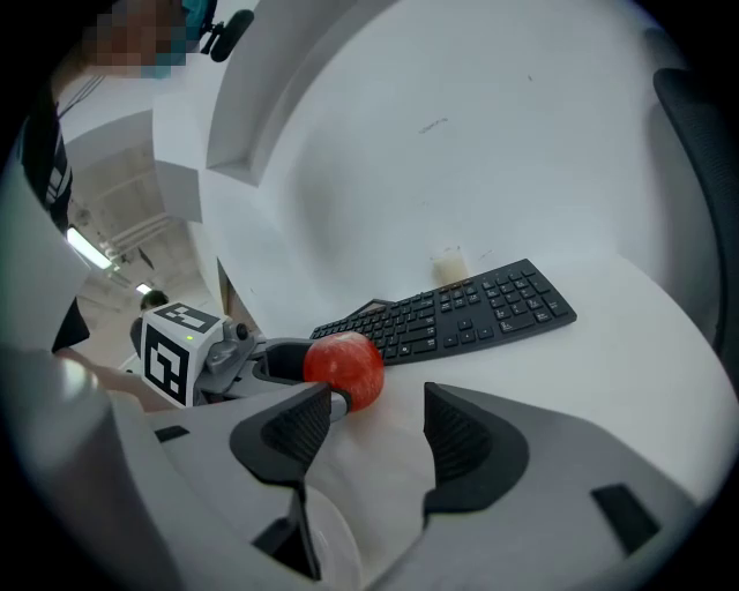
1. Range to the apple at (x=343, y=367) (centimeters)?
Roughly 13.5 centimeters.
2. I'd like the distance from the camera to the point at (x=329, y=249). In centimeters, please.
About 49.7 centimeters from the camera.
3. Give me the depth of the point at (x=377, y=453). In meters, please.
Estimated at 0.131 meters.
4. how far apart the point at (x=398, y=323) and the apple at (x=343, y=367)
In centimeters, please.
Best guess: 14.1 centimeters.
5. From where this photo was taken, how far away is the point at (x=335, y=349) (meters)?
That's 0.143 meters.
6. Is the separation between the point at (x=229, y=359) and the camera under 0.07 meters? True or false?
false
